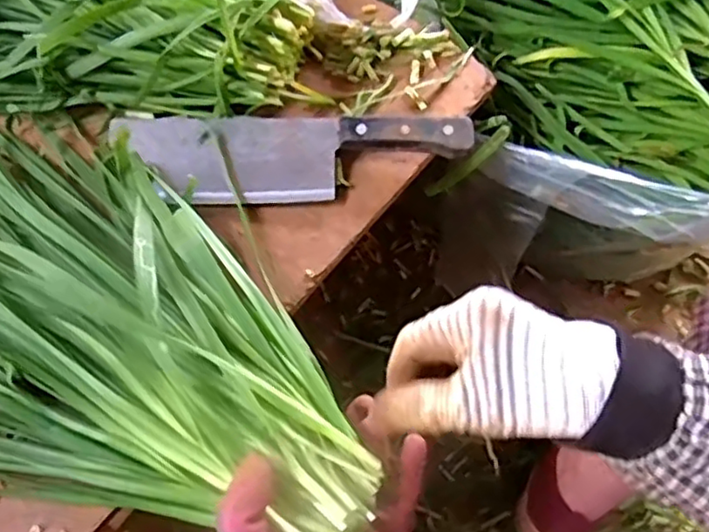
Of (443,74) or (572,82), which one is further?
(572,82)

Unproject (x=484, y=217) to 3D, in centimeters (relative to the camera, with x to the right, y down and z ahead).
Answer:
(12.4, -4.6, 64.7)

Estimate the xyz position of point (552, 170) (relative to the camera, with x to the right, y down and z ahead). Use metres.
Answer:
(0.172, -0.083, 0.591)

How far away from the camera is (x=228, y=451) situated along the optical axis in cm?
36.3

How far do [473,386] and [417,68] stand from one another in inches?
12.80

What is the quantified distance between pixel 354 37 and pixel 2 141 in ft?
0.959

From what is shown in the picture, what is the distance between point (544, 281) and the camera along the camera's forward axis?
927mm

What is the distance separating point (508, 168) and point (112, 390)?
1.270ft

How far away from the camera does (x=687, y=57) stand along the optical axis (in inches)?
23.91

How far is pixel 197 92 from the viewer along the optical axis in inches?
19.91

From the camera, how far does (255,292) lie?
1.331ft

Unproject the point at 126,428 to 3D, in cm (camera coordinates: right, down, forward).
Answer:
(-13.3, 9.5, 38.1)

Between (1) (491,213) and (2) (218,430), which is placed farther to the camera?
(1) (491,213)

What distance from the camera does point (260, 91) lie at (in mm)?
495

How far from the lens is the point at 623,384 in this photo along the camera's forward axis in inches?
12.16

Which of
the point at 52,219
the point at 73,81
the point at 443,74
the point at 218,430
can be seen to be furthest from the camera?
the point at 443,74

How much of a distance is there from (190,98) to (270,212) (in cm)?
11.3

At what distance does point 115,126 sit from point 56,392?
21.8 cm

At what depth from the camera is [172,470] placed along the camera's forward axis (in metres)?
0.375

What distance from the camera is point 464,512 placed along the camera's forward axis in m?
0.756

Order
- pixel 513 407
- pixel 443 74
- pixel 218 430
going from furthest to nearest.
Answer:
pixel 443 74 > pixel 218 430 > pixel 513 407

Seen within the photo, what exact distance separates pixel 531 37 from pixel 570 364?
0.407 m

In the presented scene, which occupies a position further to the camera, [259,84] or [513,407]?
[259,84]
